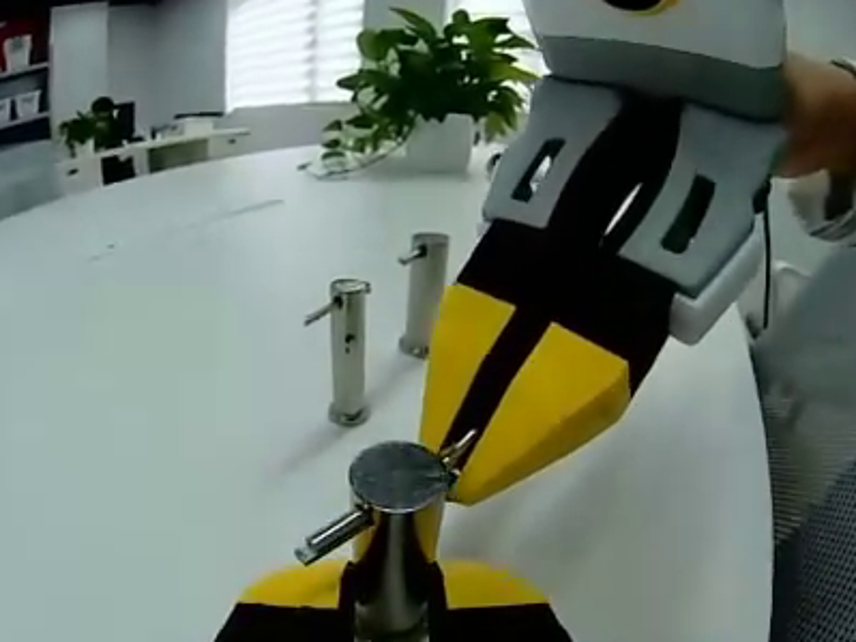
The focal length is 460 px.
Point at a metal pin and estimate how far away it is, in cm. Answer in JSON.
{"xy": [428, 256], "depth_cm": 21.8}
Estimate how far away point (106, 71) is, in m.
3.570
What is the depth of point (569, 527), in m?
0.150
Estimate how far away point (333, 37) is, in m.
2.675
